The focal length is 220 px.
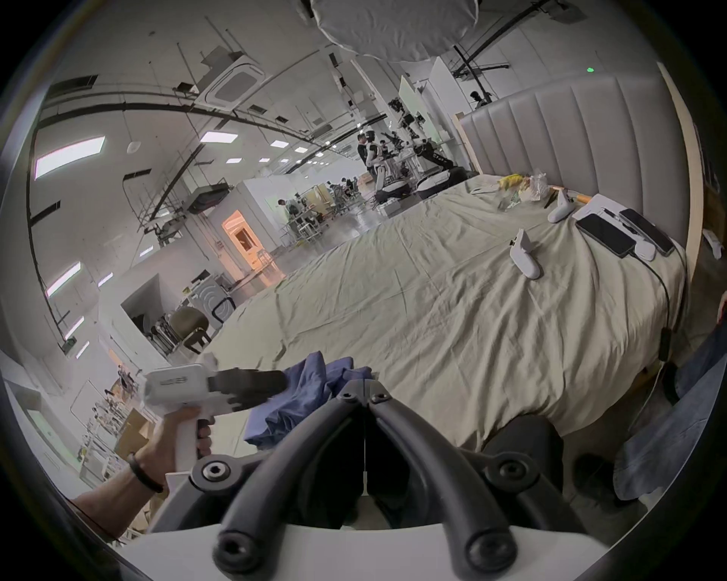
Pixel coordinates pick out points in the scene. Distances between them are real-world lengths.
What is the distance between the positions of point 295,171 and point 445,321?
8251mm

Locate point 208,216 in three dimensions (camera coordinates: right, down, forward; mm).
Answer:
(-6030, -2870, 6618)

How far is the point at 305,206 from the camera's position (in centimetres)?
650.9

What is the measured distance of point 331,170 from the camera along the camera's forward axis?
267.37 inches

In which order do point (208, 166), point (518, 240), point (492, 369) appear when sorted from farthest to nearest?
1. point (208, 166)
2. point (518, 240)
3. point (492, 369)

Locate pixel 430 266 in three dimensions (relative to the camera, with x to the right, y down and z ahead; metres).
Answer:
(0.176, -0.063, 0.549)

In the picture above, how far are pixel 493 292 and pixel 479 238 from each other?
0.754 ft

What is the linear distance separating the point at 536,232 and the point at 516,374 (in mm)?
382

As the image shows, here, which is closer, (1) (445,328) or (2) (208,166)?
(1) (445,328)

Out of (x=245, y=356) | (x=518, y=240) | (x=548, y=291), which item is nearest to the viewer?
(x=548, y=291)

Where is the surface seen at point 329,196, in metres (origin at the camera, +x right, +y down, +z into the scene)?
(-1.134, -3.169, 6.727)

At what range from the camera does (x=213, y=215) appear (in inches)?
260.49

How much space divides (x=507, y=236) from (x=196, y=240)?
356.40 inches

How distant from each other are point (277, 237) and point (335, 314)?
747.0cm

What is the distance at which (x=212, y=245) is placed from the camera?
673.0 cm

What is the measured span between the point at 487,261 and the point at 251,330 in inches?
36.86

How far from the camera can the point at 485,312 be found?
1.104 feet

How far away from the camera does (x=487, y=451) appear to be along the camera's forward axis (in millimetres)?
168

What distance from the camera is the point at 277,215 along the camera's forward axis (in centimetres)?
716.8

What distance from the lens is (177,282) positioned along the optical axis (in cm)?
561.6

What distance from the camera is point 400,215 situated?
1137mm

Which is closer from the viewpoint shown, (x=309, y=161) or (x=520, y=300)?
(x=520, y=300)
